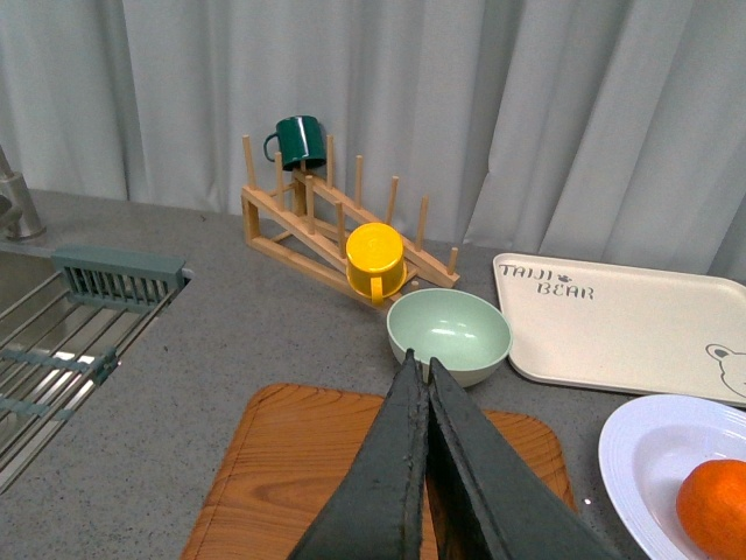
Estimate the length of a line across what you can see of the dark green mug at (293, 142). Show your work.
True size ≈ 7.2 cm
Endpoints: (292, 117), (295, 167)
Apparent size = sqrt((295 - 292)^2 + (167 - 117)^2) = 50 px
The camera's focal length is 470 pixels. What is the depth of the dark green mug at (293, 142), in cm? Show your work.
Depth = focal length * true size / apparent size = 470 * 7.2 / 50 = 67.7 cm
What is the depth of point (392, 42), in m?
0.629
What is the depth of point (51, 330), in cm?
61.9
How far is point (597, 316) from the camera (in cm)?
63.3
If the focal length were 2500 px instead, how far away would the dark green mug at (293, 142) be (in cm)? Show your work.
Depth = focal length * true size / apparent size = 2500 * 7.2 / 50 = 360.0 cm
